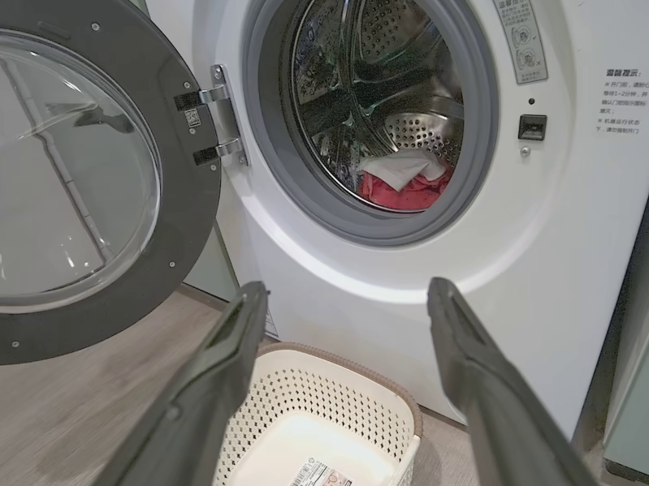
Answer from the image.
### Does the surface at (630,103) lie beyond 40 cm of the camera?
No.

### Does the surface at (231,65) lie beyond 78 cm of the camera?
No.

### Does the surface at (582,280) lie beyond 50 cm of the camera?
No.

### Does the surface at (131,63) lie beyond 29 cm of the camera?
Yes.

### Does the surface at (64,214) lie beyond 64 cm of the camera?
No.

